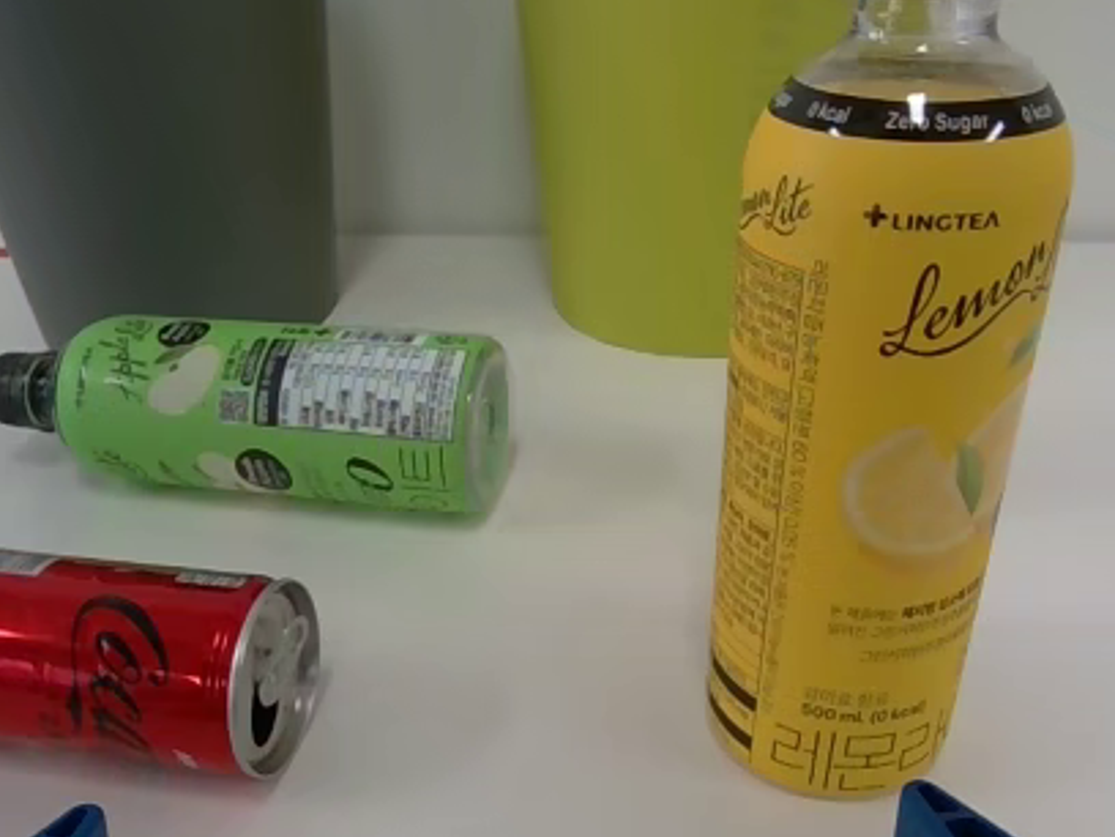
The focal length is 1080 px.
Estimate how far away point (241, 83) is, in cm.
46.2
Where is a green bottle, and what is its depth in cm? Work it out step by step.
Location: (260, 414)
Edge pixels: (242, 494), (252, 322)
Span in pixels = √((252 - 242)² + (494 - 322)²) = 172 px
Actual span ≈ 6.3 cm
Distance = focal length × actual span / span in pixels = 1080 × 6.3 / 172 = 39.6 cm
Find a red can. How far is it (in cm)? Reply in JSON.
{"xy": [105, 660], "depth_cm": 26.8}
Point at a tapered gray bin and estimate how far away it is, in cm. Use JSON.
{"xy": [127, 50], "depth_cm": 42.5}
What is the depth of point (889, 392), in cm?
20.9
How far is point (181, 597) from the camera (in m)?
0.27
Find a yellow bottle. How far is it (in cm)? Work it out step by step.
Location: (892, 378)
Edge pixels: (734, 300), (1038, 334)
Span in pixels = √((1038 - 734)² + (334 - 300)²) = 306 px
Actual span ≈ 6.0 cm
Distance = focal length × actual span / span in pixels = 1080 × 6.0 / 306 = 21.2 cm
